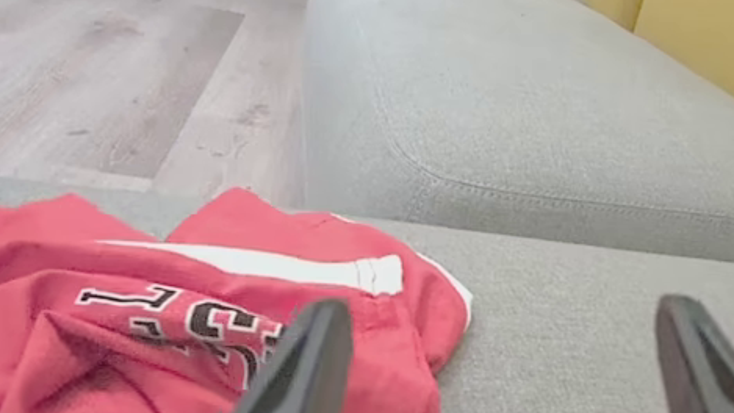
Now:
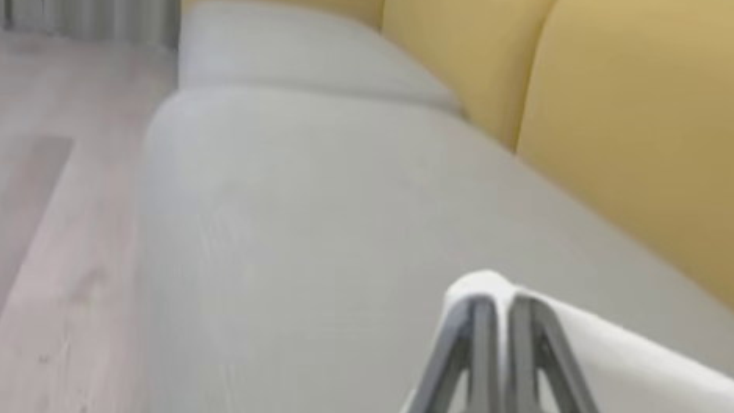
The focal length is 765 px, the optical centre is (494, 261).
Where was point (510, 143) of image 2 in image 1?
[629, 25]
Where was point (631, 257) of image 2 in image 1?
[711, 92]
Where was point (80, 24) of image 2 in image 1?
out of view
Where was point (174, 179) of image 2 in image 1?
[338, 1]
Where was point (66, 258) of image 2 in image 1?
[236, 93]
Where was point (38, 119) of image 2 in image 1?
out of view
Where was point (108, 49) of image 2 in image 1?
out of view
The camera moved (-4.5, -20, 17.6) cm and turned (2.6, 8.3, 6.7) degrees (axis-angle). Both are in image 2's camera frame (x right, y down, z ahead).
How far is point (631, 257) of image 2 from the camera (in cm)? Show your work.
In image 1: (711, 92)
Lens distortion: small
With the camera's turn undone = (711, 92) rotated by (-2.6, -8.3, -6.7) degrees = (576, 115)
Shift in y = 115 - 257 = -142 px
Pixels from centre = 115 - 261 = -146 px
Depth = (focal length · move down - pixels from centre · move ahead) / shift = (765 · (-20) - (-146) · 17.6) / (-142) = (-15300 - (-2569.6)) / (-142) = -12730.4 / (-142) = 89.7 cm
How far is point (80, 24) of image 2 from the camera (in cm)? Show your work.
In image 1: out of view, so can't triangulate
Depth ≈ 298.9 cm
